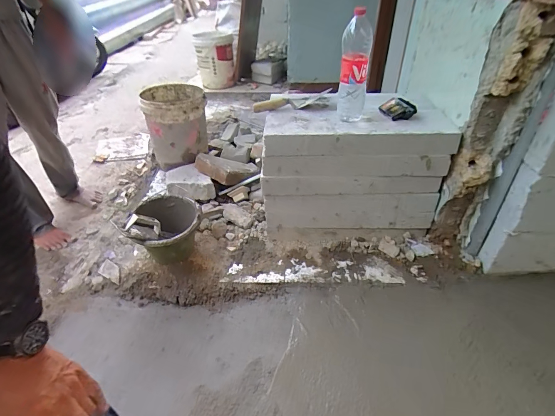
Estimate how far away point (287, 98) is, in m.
1.187
